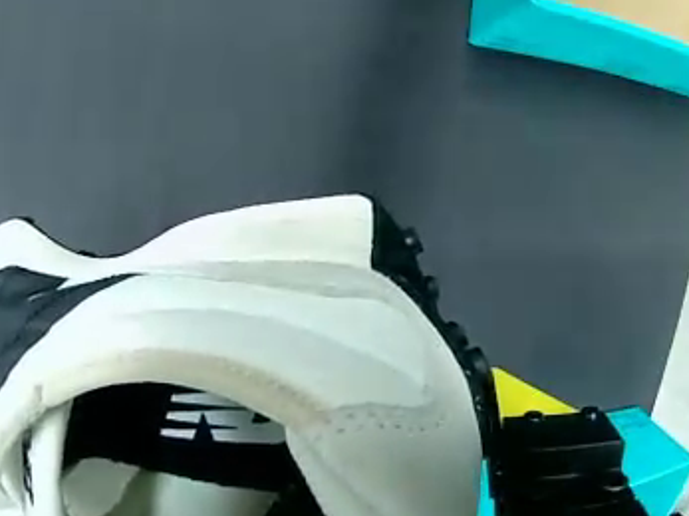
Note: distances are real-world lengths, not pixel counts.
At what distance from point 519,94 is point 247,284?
0.35m

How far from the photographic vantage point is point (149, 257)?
11.3cm

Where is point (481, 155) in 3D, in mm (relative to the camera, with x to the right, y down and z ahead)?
(125, -95, 362)

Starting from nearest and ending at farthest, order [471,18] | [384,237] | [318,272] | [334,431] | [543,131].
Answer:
1. [334,431]
2. [318,272]
3. [384,237]
4. [471,18]
5. [543,131]

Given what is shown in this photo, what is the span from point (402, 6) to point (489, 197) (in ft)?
0.65

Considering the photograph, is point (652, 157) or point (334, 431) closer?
point (334, 431)

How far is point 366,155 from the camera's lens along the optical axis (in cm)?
36.4

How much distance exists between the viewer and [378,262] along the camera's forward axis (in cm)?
11.1

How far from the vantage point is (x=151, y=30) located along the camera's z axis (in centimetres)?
33.6

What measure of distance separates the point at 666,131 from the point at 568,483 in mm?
461

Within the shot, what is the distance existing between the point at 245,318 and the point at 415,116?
31.9cm

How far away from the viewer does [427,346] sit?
0.268 ft

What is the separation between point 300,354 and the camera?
0.07m

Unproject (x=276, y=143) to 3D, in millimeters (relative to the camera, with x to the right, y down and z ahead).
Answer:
(-64, -99, 363)

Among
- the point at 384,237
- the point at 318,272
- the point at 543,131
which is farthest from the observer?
the point at 543,131

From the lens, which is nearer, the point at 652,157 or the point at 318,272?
the point at 318,272

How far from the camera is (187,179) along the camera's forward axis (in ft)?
1.22

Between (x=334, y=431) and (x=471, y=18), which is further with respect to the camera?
(x=471, y=18)

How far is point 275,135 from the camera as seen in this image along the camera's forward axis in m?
0.36

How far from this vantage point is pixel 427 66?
13.45 inches

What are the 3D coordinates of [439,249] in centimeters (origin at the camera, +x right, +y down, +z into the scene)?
(9.0, -0.8, 38.6)

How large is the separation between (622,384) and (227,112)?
553 mm

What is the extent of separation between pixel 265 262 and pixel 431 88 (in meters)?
0.30
